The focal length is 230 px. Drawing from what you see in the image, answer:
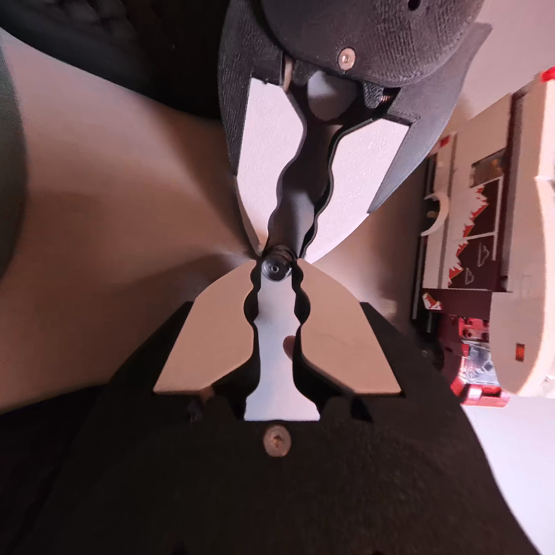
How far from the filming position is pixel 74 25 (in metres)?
0.130

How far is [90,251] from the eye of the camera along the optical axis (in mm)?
147

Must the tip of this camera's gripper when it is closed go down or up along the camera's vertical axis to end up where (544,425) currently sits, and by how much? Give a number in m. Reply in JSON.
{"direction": "down", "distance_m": 0.136}

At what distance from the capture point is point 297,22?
0.081 metres

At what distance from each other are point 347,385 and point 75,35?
0.224 meters

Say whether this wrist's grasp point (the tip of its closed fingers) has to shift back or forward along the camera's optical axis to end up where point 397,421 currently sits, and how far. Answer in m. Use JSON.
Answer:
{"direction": "back", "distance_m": 0.088}

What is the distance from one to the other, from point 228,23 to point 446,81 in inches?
3.32

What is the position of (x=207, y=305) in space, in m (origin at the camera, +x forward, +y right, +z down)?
(0.093, -0.028, 0.011)

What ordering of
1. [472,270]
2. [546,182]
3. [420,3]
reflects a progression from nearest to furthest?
[420,3] < [546,182] < [472,270]

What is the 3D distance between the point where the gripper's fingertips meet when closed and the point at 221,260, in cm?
4.1

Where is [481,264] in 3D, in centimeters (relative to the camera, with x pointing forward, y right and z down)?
(13.3, 11.6, -0.8)

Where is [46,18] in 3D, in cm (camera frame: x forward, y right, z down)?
(12.8, -12.8, -14.3)

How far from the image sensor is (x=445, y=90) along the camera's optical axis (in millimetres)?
90

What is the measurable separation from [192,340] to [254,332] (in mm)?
21

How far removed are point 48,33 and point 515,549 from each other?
0.879 feet

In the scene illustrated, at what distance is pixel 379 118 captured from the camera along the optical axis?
0.098 m

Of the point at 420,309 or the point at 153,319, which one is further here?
the point at 420,309

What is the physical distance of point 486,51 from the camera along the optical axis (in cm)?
19.7

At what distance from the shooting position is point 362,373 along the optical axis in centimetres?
6.8

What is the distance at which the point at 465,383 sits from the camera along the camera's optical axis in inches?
5.80

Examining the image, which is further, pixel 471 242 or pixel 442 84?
pixel 471 242

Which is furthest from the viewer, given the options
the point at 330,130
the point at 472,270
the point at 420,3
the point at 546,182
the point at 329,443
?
the point at 330,130

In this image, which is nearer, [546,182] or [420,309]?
[546,182]

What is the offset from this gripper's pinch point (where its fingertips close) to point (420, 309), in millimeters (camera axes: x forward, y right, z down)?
(31, 108, 33)

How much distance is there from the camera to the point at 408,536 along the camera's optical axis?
38mm

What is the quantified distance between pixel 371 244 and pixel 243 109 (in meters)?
0.125
